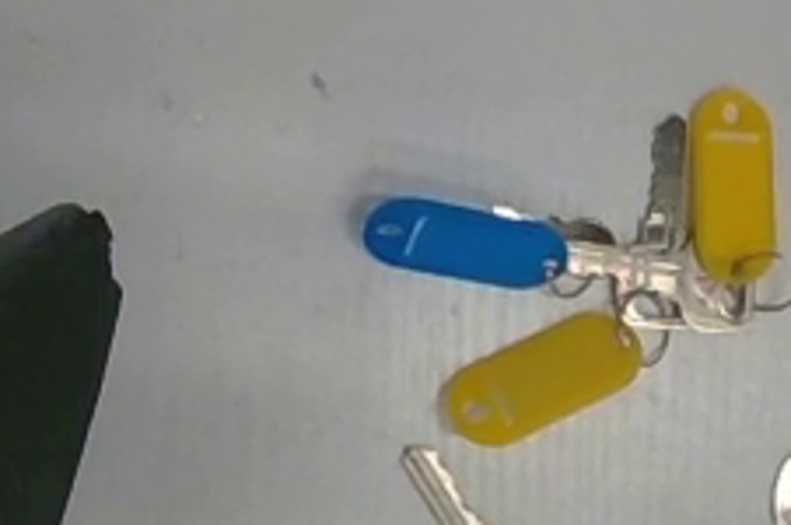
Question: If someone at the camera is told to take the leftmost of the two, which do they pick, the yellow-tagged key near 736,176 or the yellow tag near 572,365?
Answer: the yellow tag

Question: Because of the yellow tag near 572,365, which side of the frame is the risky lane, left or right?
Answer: right

